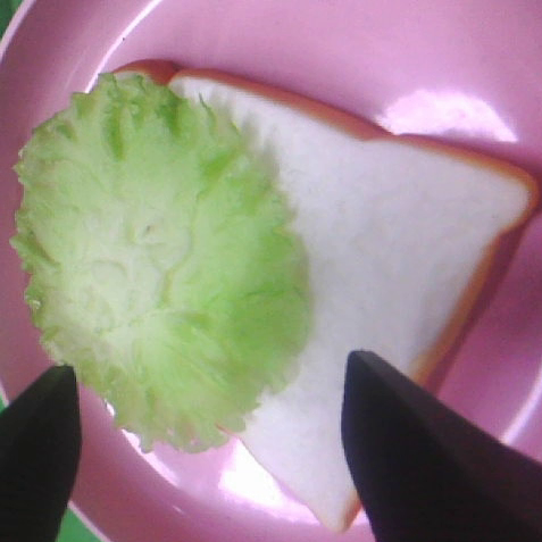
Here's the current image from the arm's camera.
Tell me how far the end effector's fingertips are from the toy bread slice.
A. 2 centimetres
B. 3 centimetres
C. 6 centimetres
D. 1 centimetre
C
Tell me how far the end effector's fingertips are from the plate at pixel column 466, row 73.
A. 5 centimetres
B. 3 centimetres
C. 10 centimetres
C
